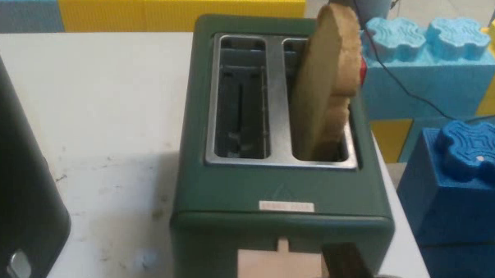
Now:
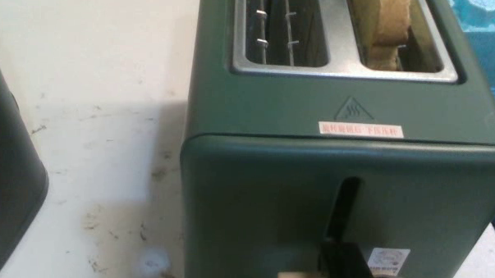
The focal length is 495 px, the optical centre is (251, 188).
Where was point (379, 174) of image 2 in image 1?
[299, 235]
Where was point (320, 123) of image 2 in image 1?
[260, 202]
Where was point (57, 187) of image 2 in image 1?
[77, 227]
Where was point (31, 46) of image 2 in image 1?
[53, 105]
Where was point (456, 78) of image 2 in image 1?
[356, 166]
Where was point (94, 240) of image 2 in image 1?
[107, 270]
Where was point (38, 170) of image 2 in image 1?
[63, 215]
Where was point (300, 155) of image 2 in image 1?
[246, 224]
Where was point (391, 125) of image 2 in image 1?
[307, 202]
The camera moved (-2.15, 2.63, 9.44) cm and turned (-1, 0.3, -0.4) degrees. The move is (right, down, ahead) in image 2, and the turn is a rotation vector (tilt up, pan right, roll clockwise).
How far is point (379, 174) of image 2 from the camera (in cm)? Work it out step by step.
Match in image 1: (299, 235)
Lens distortion: small
Without the rotation = (299, 235) rotated by (1, -0.3, 0.4) degrees = (296, 227)
Parallax in x = 296 − 379 = -83 px
Pixels from centre = 296 − 251 = 45 px
Depth = (focal length × move right − pixels from centre × move ahead) ÷ parallax = (495 × (-2.15) − 45 × 9.44) ÷ (-83) = (-1064.25 − 424.8) ÷ (-83) = -1489.05 ÷ (-83) = 17.9 cm
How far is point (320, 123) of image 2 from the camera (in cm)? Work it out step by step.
Match in image 1: (260, 202)
Lens distortion: small
Without the rotation = (260, 202) rotated by (1, -0.3, 0.4) degrees = (257, 193)
Parallax in y = 193 − 123 = 70 px
Pixels from centre = 193 − 188 = 5 px
Depth = (focal length × move down − pixels from centre × move ahead) ÷ parallax = (495 × 2.63 − 5 × 9.44) ÷ 70 = (1301.85 − 47.2) ÷ 70 = 1254.65 ÷ 70 = 17.9 cm
